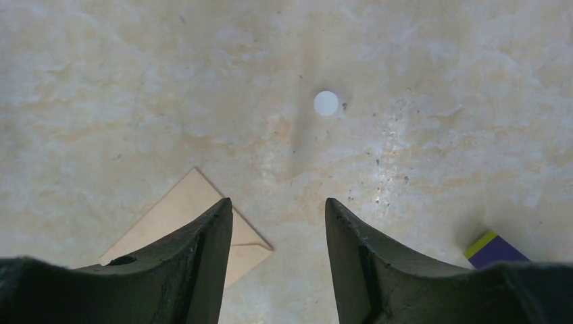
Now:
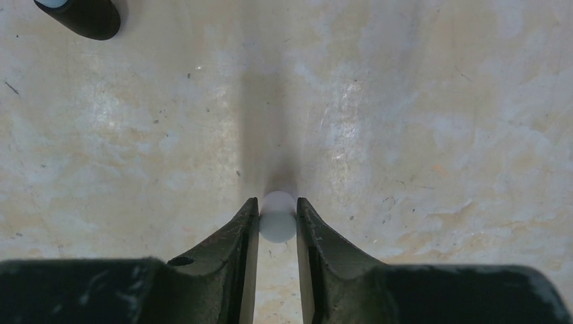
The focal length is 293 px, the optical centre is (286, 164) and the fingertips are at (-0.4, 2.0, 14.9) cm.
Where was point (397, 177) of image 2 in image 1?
[405, 84]
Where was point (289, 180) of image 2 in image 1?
[332, 83]
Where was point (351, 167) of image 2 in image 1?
[373, 74]
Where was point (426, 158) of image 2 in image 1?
[426, 71]
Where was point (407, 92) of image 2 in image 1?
[410, 25]
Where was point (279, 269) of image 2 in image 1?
[321, 153]
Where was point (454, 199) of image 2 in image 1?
[448, 104]
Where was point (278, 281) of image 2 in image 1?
[320, 163]
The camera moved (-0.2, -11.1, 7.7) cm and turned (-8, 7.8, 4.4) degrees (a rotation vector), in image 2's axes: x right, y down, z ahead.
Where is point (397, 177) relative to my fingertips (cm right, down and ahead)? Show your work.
Same point in image 1: (405, 84)
Lens distortion: small
Without the rotation = (405, 84) rotated by (8, -7.8, -4.4) degrees = (357, 35)
Shift in y = 35 - 177 = -142 px
Pixels from centre = 35 - 164 = -129 px
Depth = (focal length · move down - pixels from centre · move ahead) / shift = (293 · (-11.1) - (-129) · 7.7) / (-142) = (-3252.3 - (-993.3)) / (-142) = -2259 / (-142) = 15.9 cm
Right of the camera = (x - centre x) · depth / focal length = (397 - 286) · 15.9 / 293 = 6.0 cm
Down from the camera = (y - centre y) · depth / focal length = (177 - 164) · 15.9 / 293 = 0.7 cm
Offset = (right, down, depth) - fingertips = (6.0, 0.7, 15.9) - (-0.4, 2.0, 14.9) = (6.4, -1.3, 1.0) cm
Would closing now pinch that exact spot? no
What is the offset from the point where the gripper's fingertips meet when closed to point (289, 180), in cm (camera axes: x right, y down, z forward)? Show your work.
Same point in image 1: (332, 83)
Lens distortion: small
Without the rotation = (332, 83) rotated by (8, -7.8, -4.4) degrees = (285, 36)
Shift in y = 36 - 180 = -144 px
Pixels from centre = 36 - 164 = -128 px
Depth = (focal length · move down - pixels from centre · move ahead) / shift = (293 · (-11.1) - (-128) · 7.7) / (-144) = (-3252.3 - (-985.6)) / (-144) = -2266.7 / (-144) = 15.7 cm
Right of the camera = (x - centre x) · depth / focal length = (289 - 286) · 15.7 / 293 = 0.2 cm
Down from the camera = (y - centre y) · depth / focal length = (180 - 164) · 15.7 / 293 = 0.9 cm
Offset = (right, down, depth) - fingertips = (0.2, 0.9, 15.7) - (-0.4, 2.0, 14.9) = (0.6, -1.1, 0.8) cm
Would closing now pinch that exact spot? maybe
